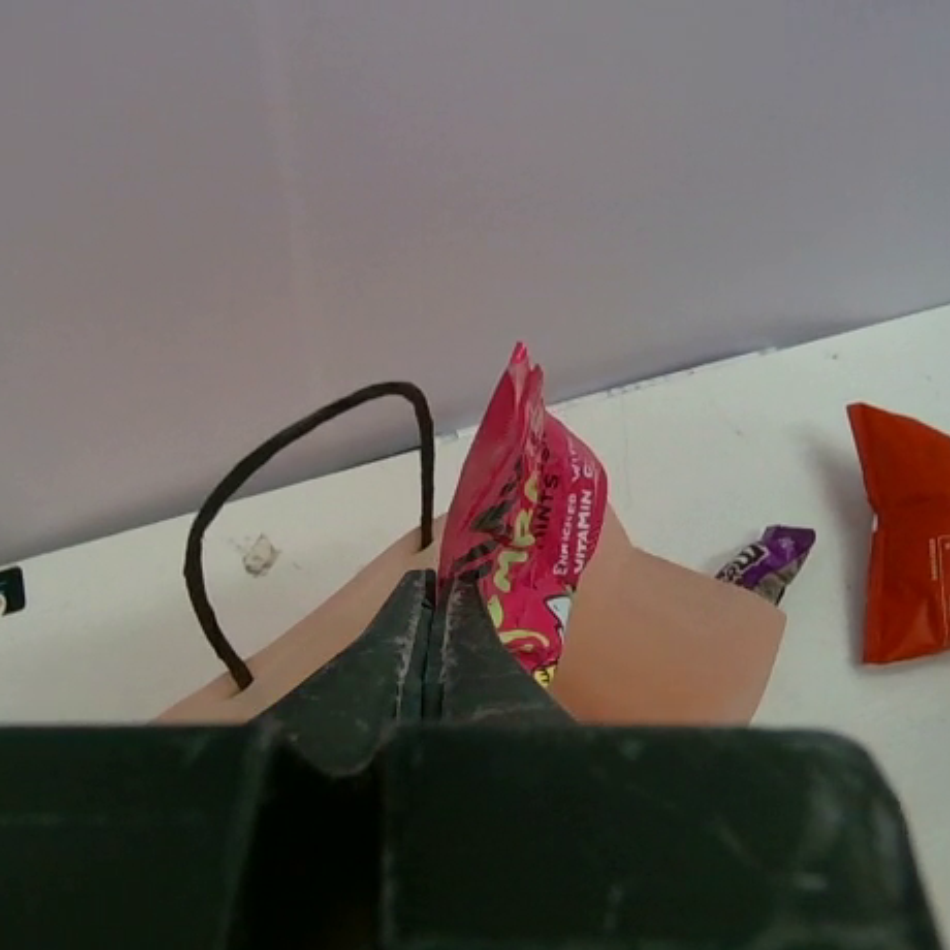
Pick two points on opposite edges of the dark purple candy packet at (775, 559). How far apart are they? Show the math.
True size ~ 3.6 cm
Opposite edges: (747, 545), (797, 570)
Size in the image = sqrt((797 - 747)**2 + (570 - 545)**2) = 56 px
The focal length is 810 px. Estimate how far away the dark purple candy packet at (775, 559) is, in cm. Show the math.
Distance from the camera = focal length * true size / size in the image = 810 * 3.6 / 56 = 52.1 cm
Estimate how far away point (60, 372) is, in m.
0.45
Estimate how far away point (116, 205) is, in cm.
37.7
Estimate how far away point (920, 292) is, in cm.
71.7
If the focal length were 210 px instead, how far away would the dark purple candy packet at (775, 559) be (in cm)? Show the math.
Distance from the camera = focal length * true size / size in the image = 210 * 3.6 / 56 = 13.5 cm
